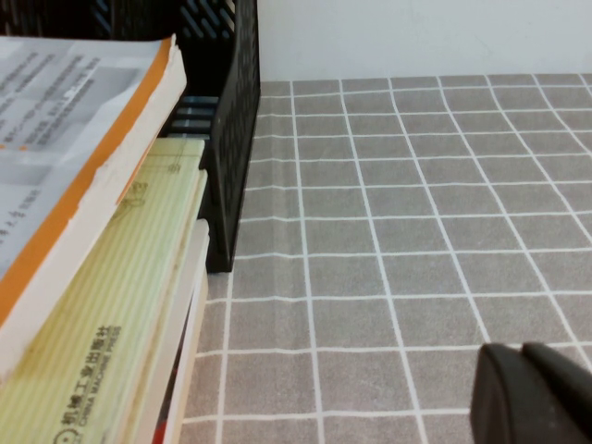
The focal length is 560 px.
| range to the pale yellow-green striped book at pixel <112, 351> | 7.1 inches |
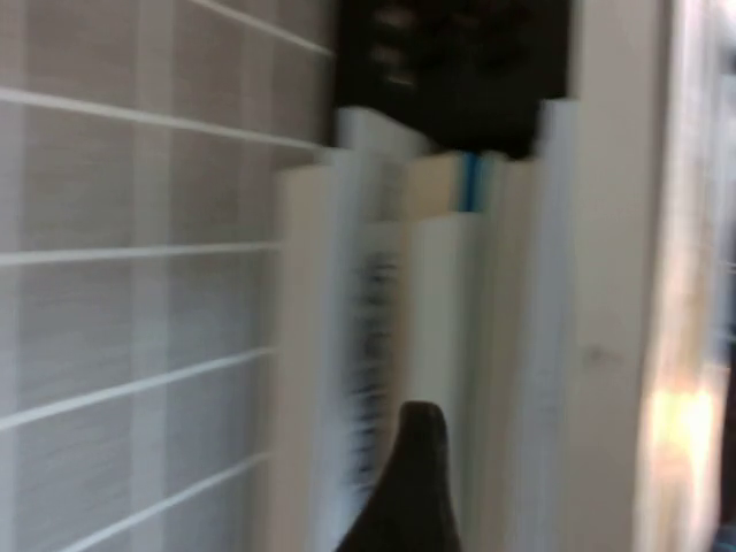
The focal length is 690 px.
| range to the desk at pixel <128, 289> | 8.9 inches |
